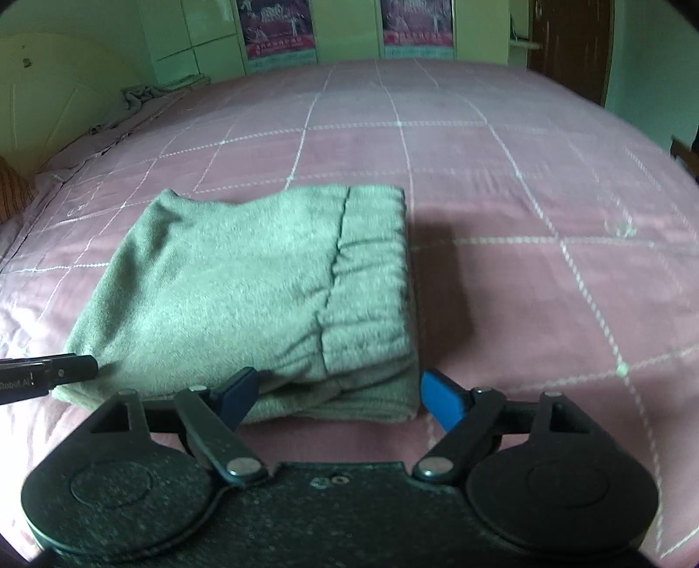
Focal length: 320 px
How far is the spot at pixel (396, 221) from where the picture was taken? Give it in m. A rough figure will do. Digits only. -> 0.21
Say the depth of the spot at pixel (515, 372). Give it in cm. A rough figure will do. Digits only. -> 18
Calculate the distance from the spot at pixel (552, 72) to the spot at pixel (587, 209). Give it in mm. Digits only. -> 2336
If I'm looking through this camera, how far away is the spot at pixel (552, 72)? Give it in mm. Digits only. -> 1534
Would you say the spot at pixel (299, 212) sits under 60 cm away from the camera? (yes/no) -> Yes.
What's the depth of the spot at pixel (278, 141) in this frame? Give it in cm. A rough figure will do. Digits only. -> 46
